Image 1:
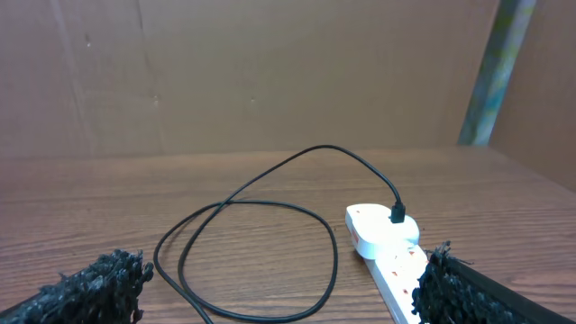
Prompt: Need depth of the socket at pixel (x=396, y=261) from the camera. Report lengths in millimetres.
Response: 307 millimetres

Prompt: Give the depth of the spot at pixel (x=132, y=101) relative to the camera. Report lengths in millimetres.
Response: 567 millimetres

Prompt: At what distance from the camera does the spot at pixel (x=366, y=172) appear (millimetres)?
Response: 553 millimetres

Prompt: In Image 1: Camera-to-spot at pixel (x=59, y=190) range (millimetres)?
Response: 485 millimetres

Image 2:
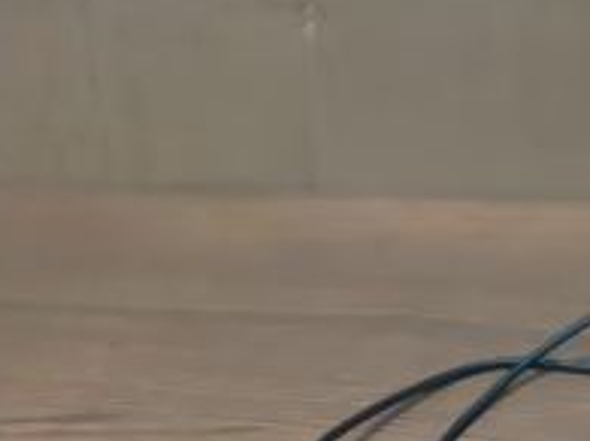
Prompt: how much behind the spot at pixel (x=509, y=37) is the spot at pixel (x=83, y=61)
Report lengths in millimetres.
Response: 93 millimetres

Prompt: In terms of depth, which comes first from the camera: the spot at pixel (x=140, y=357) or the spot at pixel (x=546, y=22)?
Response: The spot at pixel (x=140, y=357)

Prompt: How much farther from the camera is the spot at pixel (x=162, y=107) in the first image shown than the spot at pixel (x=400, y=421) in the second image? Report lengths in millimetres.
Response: 151 millimetres

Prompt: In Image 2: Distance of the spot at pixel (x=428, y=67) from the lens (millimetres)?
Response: 612 millimetres

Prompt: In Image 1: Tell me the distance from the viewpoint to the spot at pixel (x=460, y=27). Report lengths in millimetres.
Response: 575 millimetres

